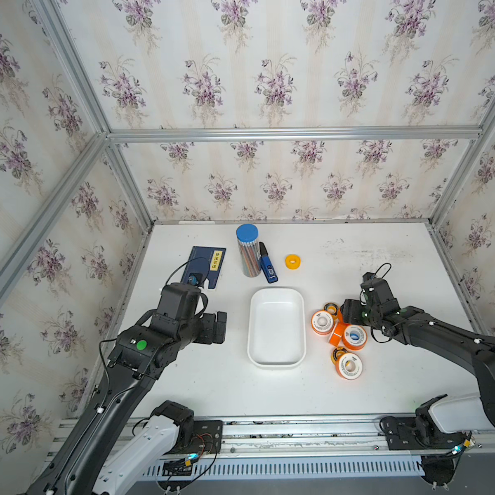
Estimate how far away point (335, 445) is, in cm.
73.9
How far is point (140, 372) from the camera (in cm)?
44.3
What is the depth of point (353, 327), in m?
0.892
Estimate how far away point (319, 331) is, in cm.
90.8
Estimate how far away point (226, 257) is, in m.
1.116
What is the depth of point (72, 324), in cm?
83.1
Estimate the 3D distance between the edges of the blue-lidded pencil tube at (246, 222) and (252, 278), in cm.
21.3
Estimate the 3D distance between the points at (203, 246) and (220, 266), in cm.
13.0
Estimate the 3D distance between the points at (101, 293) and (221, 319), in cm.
55.0
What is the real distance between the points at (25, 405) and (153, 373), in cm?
45.4
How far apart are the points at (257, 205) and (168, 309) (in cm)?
75.7
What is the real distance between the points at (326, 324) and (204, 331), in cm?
40.8
